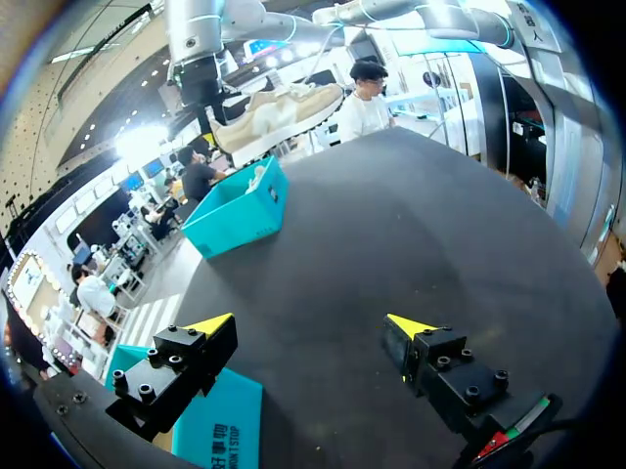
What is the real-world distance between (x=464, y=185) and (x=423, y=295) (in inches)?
13.25

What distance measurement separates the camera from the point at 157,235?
13.550ft

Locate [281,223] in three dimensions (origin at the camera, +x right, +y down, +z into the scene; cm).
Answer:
(-8.8, -4.8, 60.6)

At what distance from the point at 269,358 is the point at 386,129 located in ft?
3.78

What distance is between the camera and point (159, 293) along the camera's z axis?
7.798 ft

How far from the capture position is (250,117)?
1.054 feet

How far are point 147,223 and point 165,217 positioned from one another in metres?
0.54

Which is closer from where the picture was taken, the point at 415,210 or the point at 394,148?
the point at 415,210

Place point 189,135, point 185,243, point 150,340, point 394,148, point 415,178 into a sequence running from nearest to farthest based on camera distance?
point 415,178
point 394,148
point 150,340
point 185,243
point 189,135

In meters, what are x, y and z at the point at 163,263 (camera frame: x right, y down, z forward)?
(-2.793, 0.453, 3.198)

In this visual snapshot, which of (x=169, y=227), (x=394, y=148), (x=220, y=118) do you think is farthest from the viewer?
(x=169, y=227)

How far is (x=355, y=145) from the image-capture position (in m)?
0.93

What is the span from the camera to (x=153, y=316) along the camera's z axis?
200.0 centimetres

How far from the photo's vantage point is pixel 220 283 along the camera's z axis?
1.655 ft

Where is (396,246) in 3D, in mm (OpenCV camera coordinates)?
(161, 14, 366)

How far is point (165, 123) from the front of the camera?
4492mm

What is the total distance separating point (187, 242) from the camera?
3.37 metres

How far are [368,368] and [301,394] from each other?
0.324 ft

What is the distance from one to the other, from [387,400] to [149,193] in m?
6.49

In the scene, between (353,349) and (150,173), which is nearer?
(353,349)

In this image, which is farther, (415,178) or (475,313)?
(415,178)

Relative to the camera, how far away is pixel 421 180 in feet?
1.61

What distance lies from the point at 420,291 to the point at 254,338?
0.29 meters
